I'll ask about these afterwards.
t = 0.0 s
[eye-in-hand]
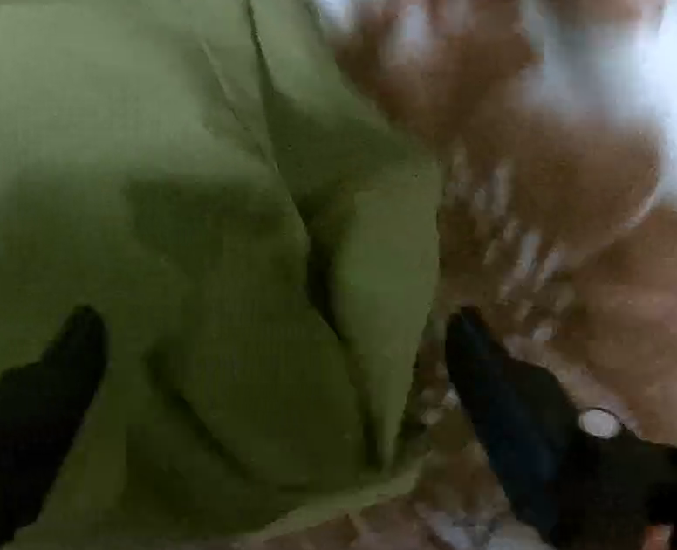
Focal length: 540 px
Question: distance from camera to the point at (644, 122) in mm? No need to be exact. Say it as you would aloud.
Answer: one hundred forty-nine millimetres

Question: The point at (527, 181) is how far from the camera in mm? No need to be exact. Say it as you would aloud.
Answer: one hundred seventy-three millimetres

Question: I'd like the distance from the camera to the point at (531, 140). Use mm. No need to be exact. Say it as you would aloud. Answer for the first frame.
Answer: one hundred seventy-two millimetres

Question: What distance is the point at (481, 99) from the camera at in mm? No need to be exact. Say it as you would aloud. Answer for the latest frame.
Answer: one hundred eighty-one millimetres

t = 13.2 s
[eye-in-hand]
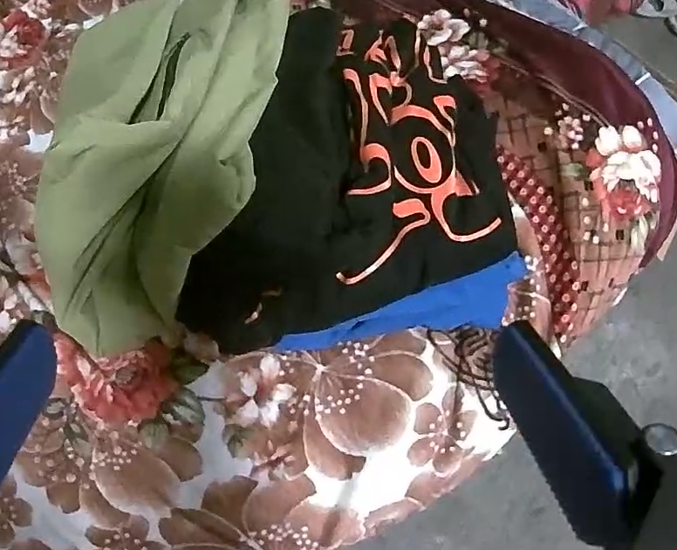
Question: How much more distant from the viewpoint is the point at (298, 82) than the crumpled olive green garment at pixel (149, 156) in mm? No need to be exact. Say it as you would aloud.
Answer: sixty-one millimetres

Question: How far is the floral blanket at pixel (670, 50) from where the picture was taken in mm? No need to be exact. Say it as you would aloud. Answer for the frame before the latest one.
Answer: one hundred forty-two millimetres

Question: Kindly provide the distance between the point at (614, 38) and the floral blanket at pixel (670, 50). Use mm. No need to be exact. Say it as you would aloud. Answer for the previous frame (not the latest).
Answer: twenty-one millimetres

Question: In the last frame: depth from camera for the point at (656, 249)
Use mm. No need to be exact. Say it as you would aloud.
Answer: six hundred forty-nine millimetres

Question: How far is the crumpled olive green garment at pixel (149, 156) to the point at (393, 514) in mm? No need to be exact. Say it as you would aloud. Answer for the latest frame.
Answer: four hundred twenty-two millimetres

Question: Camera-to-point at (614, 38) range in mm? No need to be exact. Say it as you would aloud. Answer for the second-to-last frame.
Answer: one hundred fifty-three millimetres

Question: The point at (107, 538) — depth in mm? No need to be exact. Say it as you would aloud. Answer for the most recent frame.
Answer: four hundred sixty-two millimetres

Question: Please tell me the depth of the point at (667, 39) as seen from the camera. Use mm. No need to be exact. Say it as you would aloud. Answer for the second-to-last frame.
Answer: one hundred forty-three millimetres

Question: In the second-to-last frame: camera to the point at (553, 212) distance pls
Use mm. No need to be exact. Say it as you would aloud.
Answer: one hundred sixty-eight millimetres

